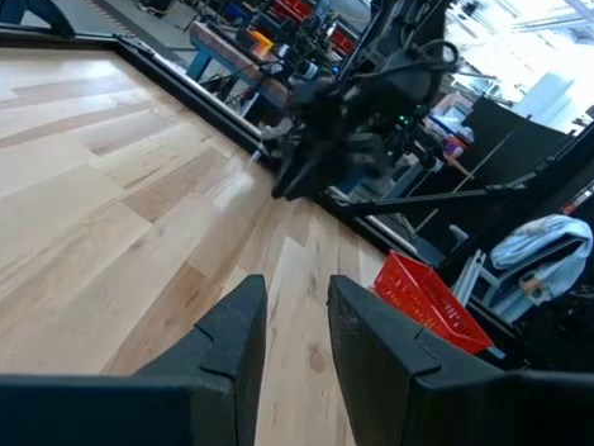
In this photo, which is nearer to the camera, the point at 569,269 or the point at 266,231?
the point at 266,231

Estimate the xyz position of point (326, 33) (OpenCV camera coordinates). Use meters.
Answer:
(0.178, -1.186, 2.591)

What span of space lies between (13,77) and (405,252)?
2.266 feet

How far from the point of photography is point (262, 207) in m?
0.58

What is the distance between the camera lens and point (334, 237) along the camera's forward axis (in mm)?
674

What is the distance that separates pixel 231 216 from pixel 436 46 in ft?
1.03

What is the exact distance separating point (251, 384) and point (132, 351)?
21.8 centimetres

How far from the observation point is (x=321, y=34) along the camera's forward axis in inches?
101.55

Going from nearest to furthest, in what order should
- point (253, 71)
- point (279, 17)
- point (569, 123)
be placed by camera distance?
point (253, 71) < point (279, 17) < point (569, 123)

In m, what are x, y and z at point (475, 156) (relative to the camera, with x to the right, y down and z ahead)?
(1.564, -0.586, 3.744)

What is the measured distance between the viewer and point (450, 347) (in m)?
0.07

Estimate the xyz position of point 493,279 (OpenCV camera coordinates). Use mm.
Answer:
(1026, 297, 2233)

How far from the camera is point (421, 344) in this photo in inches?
2.74

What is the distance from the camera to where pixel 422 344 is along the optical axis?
7.0 cm

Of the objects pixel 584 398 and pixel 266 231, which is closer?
pixel 584 398

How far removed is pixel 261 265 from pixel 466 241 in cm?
46.8

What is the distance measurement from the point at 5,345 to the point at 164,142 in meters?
0.37

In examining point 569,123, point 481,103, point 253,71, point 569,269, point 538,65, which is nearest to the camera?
point 253,71

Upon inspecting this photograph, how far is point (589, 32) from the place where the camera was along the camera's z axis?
4.55m

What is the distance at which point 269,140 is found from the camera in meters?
0.57

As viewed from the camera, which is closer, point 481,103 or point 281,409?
point 281,409

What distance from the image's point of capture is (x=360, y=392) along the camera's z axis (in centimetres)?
8.1

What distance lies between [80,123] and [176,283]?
0.23 meters
